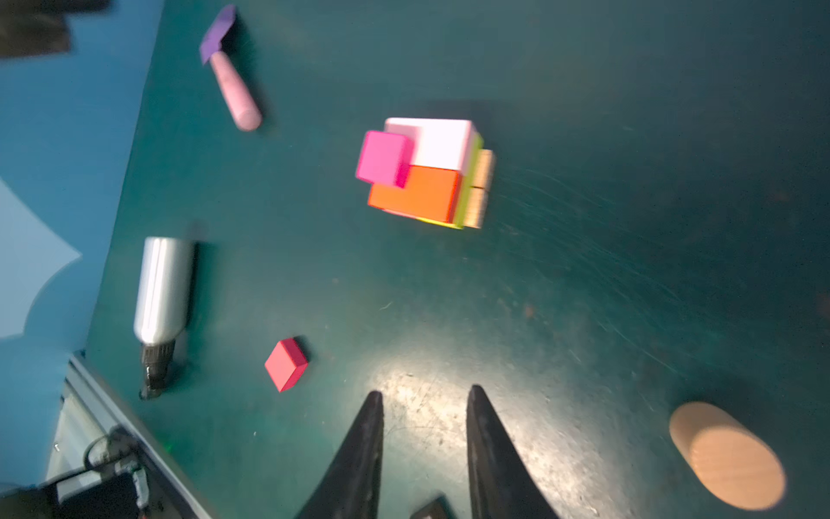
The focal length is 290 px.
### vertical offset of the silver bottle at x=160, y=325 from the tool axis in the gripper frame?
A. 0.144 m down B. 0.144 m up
A

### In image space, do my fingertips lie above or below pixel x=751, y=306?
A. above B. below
B

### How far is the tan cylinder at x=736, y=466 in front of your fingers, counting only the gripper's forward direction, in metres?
0.007 m

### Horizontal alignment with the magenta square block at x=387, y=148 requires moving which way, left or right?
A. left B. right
A

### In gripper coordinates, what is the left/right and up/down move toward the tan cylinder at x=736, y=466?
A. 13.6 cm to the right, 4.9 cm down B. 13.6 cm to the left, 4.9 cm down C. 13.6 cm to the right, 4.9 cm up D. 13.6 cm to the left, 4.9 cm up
A

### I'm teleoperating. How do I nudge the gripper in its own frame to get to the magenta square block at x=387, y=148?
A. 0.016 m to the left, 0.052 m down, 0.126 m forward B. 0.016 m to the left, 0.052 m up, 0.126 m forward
B

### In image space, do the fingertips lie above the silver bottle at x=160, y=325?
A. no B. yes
A

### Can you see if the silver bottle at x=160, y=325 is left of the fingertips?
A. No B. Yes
B

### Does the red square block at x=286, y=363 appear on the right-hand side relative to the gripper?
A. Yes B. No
B

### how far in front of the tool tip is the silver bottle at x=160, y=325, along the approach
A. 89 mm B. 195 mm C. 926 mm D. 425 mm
B

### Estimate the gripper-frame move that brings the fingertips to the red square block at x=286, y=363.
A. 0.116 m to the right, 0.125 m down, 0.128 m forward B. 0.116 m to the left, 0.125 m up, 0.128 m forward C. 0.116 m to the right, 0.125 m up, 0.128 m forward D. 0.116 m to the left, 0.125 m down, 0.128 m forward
D

